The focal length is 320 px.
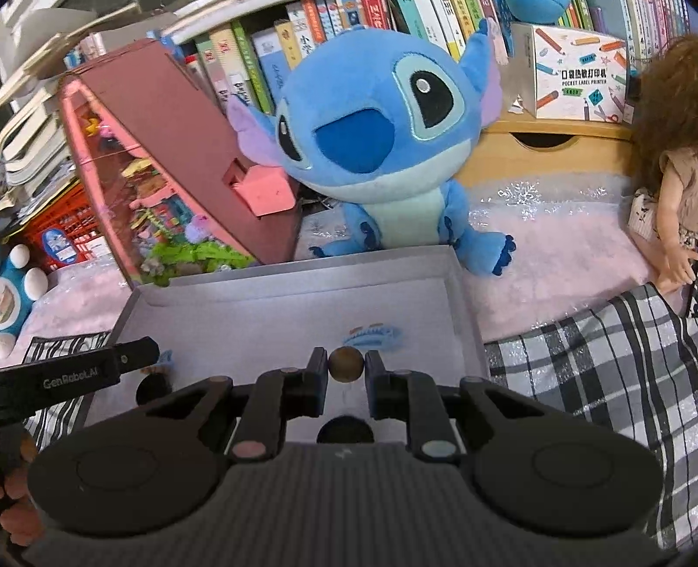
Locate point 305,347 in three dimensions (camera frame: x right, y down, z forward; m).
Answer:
(-0.027, 0.049, 0.222)

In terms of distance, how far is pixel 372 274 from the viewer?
0.799 ft

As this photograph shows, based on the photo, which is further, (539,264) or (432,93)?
(539,264)

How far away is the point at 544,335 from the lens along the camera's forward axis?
188 millimetres

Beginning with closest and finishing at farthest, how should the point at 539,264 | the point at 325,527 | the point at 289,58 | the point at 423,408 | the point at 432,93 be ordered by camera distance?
the point at 325,527, the point at 423,408, the point at 432,93, the point at 539,264, the point at 289,58

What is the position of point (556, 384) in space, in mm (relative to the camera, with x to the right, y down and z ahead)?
(129, 66, 161)

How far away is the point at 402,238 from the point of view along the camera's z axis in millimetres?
232

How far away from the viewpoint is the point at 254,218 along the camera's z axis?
25.7cm

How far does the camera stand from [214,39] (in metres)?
0.234

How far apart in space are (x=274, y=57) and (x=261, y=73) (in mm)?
21

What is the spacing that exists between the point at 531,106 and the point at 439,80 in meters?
0.159

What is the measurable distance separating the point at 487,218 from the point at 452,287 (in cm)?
9.7

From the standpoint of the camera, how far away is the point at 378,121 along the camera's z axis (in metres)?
0.160

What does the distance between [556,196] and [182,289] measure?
1.202 feet

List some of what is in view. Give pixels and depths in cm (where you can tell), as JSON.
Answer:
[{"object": "blue hair clip", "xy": [371, 338], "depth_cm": 20.6}, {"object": "small brown ball", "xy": [346, 364], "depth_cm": 12.9}, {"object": "doll", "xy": [667, 174]}, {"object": "blue plush", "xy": [374, 144], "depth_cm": 17.0}]

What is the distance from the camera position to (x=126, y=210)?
0.791 feet

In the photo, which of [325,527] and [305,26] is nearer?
[325,527]

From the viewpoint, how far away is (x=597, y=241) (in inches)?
8.97
